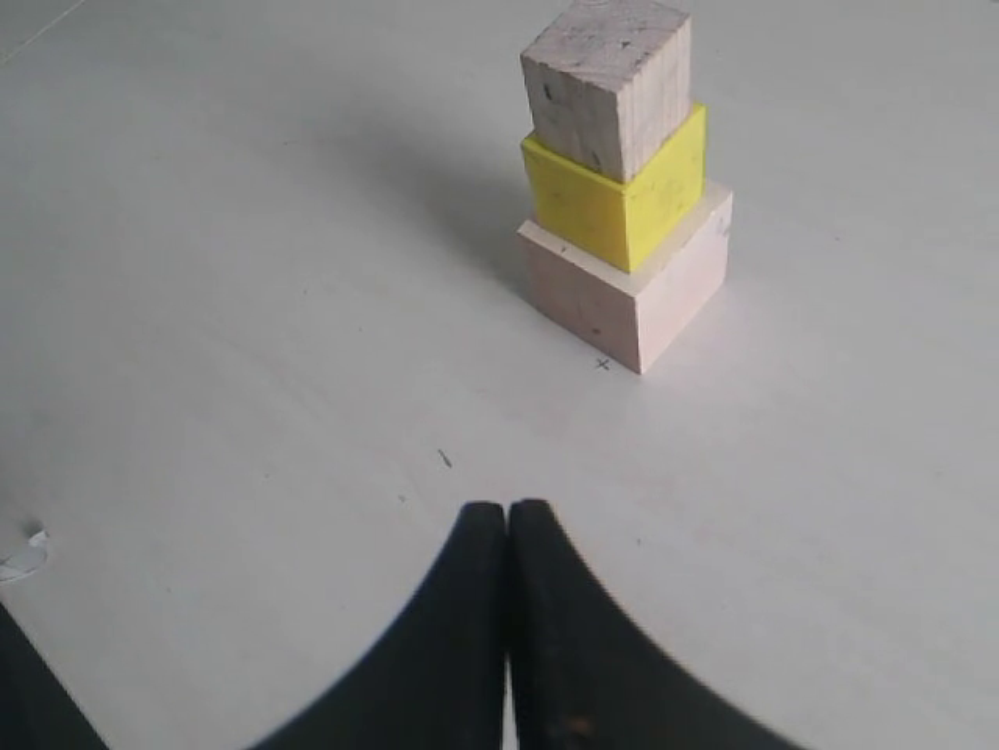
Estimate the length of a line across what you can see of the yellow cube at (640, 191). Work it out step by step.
Real span ≈ 8.4 cm
Edge pixels: (536, 211), (705, 179)
Span in pixels = √((705 − 536)² + (211 − 179)²) = 172 px
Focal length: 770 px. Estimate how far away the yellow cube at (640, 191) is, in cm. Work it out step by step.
Depth = focal length × real span ÷ span in pixels = 770 × 8.4 ÷ 172 = 37.6 cm
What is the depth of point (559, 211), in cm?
38.2
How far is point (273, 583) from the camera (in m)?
0.422
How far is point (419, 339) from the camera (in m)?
0.488
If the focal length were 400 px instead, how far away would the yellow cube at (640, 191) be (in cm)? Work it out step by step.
Depth = focal length × real span ÷ span in pixels = 400 × 8.4 ÷ 172 = 19.5 cm
